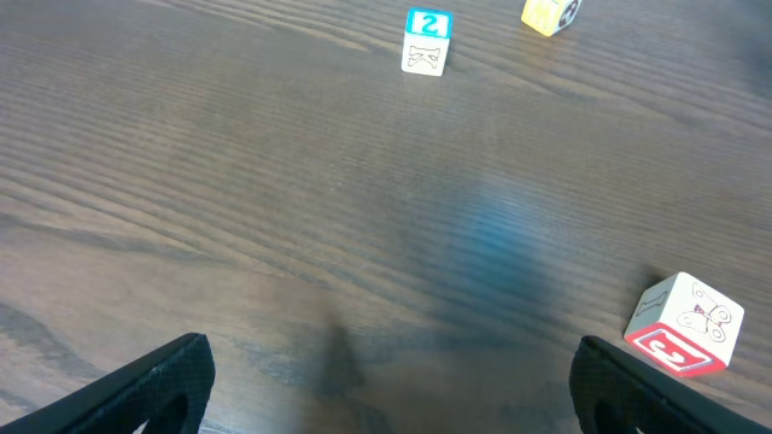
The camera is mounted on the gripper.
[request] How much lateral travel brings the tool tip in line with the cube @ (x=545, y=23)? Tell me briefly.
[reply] Probably 12.2 cm right.
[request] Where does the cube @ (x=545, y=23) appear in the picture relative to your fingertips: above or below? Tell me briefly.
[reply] The cube @ (x=545, y=23) appears above the fingertips in the picture.
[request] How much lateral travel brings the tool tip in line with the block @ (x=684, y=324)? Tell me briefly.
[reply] Probably 12.5 cm right.
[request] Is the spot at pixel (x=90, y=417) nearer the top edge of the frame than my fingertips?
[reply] No.
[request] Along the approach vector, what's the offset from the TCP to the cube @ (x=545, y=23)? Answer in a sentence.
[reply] That'd be 26.8 cm.
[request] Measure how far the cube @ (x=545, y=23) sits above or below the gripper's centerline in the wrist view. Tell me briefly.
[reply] Around 7.5 cm up, I think.
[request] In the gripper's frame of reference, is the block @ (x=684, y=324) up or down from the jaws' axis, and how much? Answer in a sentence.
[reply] Go 4.1 cm down.
